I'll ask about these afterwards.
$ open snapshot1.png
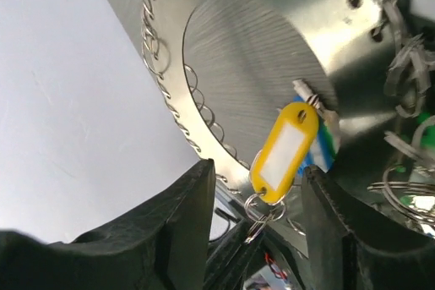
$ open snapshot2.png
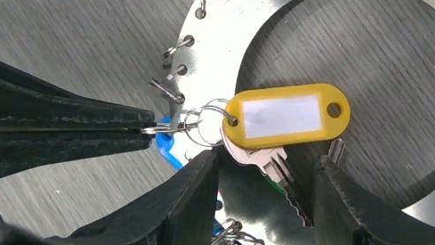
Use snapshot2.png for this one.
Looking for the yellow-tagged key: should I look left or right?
Right.
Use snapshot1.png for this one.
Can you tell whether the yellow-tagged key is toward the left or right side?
Right.
